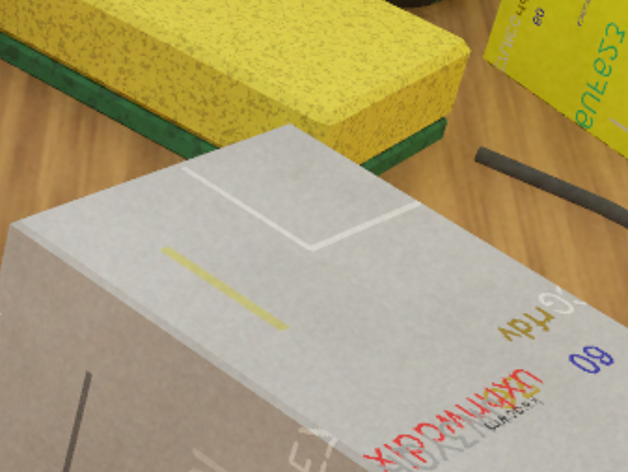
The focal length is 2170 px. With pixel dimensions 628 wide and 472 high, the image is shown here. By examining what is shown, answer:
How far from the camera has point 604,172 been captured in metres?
0.52

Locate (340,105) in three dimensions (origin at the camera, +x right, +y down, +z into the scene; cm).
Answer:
(0.5, -2.8, 45.9)

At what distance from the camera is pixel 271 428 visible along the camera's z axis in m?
0.27

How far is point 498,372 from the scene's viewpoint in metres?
0.29

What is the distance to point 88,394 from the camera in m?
0.29

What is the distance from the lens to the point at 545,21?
54.4 centimetres

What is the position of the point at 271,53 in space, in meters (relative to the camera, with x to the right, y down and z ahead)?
(-0.009, -0.040, 0.472)

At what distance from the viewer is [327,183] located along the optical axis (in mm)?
326

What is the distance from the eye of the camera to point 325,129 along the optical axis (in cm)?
45.5

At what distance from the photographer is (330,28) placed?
0.49 meters

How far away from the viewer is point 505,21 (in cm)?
55.4
